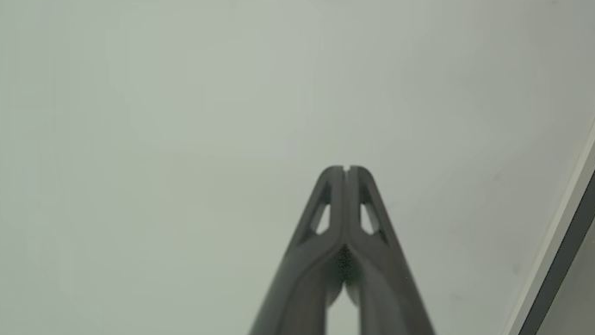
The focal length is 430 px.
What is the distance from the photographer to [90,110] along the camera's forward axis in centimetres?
61.9

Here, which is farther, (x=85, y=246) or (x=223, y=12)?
(x=85, y=246)

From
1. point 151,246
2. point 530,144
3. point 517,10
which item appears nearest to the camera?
point 517,10

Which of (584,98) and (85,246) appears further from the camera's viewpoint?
(85,246)

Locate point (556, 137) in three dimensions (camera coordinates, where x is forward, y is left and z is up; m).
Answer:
(0.588, -0.389, 0.045)

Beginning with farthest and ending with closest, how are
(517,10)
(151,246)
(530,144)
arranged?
(151,246), (530,144), (517,10)

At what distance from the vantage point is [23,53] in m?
0.58

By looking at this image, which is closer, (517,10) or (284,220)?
(517,10)

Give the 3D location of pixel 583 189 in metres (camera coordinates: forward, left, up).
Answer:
(0.622, -0.458, -0.037)

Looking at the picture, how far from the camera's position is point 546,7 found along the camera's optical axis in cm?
49.8

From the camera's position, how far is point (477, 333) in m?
0.81

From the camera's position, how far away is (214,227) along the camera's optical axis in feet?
2.35

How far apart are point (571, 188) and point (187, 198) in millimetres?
616

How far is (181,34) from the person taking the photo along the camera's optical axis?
555 mm

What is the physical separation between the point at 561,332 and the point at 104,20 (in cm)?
91.4

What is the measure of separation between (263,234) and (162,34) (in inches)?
13.54

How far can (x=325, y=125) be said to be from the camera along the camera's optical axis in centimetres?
60.6

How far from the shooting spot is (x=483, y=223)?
67.6 centimetres

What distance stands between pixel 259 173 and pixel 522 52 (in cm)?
41.6

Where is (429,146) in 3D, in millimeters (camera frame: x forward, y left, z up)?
(611, -196, 31)

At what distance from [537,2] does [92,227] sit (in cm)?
74.6

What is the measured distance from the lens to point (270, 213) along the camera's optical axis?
69.3 centimetres

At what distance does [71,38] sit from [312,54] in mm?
309
